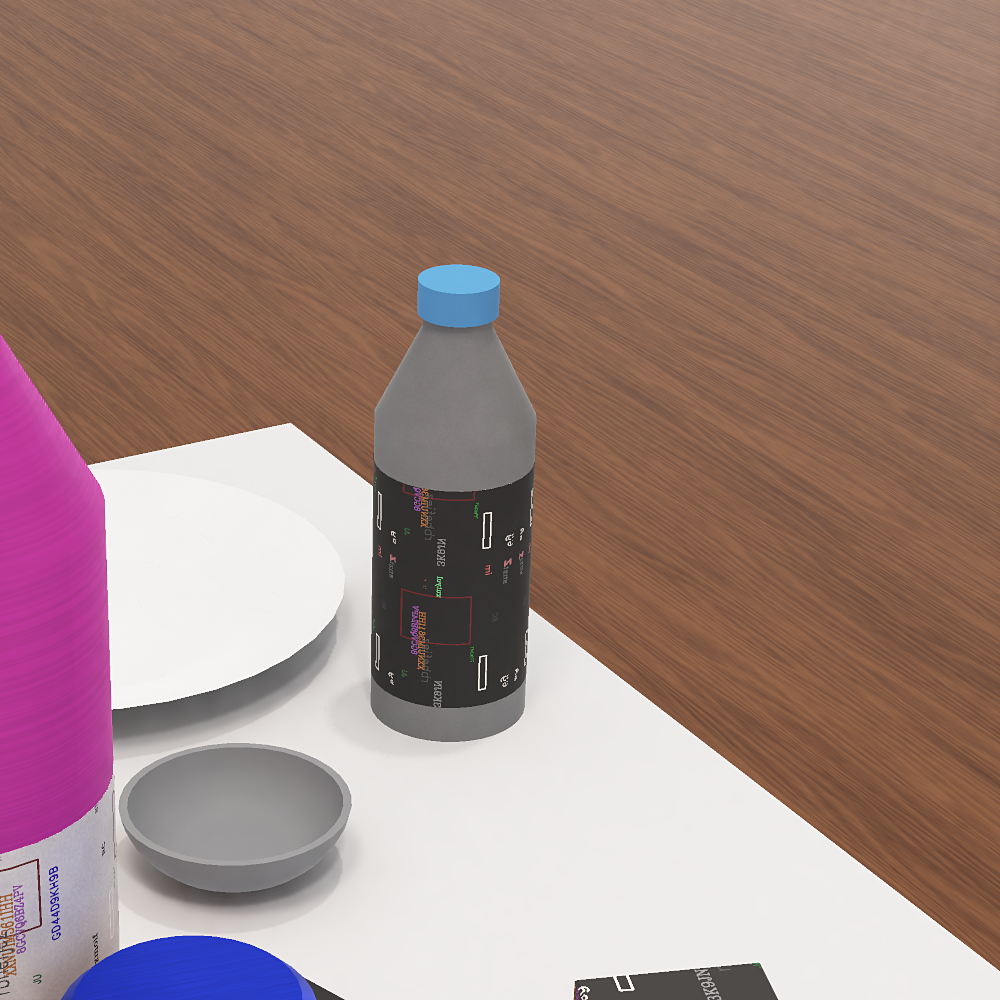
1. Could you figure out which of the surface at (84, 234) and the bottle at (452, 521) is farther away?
surface at (84, 234)
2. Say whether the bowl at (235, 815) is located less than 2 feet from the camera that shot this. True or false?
False
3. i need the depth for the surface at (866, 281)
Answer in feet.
12.8
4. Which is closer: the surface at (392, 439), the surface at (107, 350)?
surface at (392, 439)
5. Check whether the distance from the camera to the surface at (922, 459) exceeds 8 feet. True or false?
True
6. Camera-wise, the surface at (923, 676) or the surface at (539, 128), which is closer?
surface at (923, 676)
